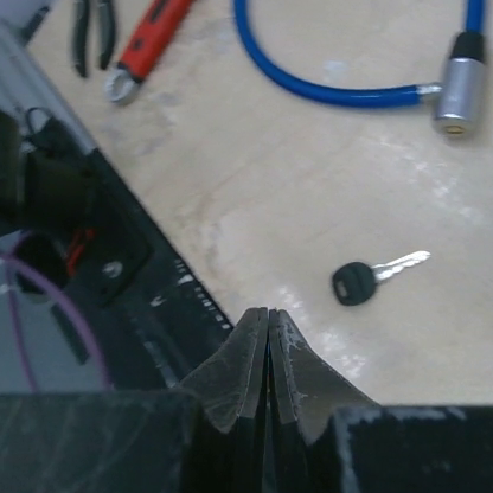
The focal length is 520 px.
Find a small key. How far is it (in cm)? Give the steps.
Position in the image: (358, 279)
Edges: (334, 293), (419, 251)
Span in the image = sqrt((419 - 334)**2 + (293 - 251)**2) = 95 px
Physical span ~ 5.9 cm
Distance = focal length * physical span / span in the image = 520 * 5.9 / 95 = 32.3 cm
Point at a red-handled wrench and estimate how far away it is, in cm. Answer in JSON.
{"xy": [162, 18], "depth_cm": 43.9}
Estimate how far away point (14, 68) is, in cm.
56.0
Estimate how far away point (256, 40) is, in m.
0.398
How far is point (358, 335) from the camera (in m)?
0.323
